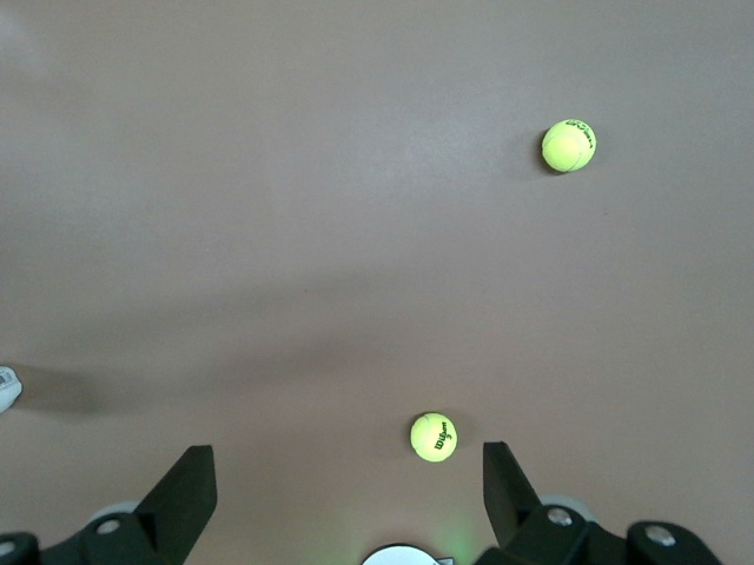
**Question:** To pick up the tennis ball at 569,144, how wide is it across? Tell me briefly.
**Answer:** Side to side, the width of the tennis ball at 569,144 is about 0.066 meters.

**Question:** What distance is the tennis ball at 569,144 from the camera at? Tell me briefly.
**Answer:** The estimated depth of the tennis ball at 569,144 from the camera is 0.586 meters.

